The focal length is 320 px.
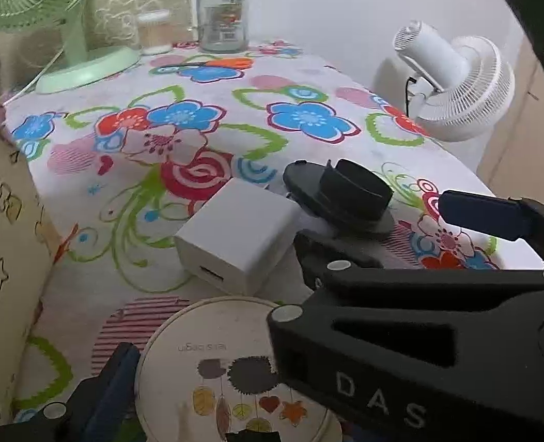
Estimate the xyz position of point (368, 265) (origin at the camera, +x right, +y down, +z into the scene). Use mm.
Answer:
(29, 13, 92)

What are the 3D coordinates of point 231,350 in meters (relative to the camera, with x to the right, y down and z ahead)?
(-0.014, 0.048, 0.109)

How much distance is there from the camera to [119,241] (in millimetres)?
156

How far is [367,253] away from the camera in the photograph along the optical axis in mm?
161

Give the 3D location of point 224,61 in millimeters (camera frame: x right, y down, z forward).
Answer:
(-60, -228, 406)

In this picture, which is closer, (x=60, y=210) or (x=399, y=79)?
(x=60, y=210)

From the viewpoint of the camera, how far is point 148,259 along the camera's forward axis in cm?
14.9

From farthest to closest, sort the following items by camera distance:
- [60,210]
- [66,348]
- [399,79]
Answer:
[399,79] → [60,210] → [66,348]

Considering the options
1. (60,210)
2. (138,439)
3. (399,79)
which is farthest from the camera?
(399,79)

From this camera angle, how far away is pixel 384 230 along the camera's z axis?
159 mm

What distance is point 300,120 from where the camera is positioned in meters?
0.27

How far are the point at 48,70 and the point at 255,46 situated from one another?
0.34 metres

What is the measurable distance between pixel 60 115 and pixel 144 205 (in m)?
0.22

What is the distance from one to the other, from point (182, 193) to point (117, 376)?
124 mm

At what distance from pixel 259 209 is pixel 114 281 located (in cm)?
7.8

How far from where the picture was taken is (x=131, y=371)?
94 millimetres

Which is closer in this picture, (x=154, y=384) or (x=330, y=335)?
(x=330, y=335)

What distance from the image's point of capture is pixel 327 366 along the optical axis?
0.198 feet

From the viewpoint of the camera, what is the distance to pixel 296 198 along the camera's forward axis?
17.2 cm

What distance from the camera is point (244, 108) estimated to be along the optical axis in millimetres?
282

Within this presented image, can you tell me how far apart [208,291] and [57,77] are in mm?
427

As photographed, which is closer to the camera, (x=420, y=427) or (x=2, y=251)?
(x=420, y=427)

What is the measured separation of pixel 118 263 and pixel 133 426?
0.08 m
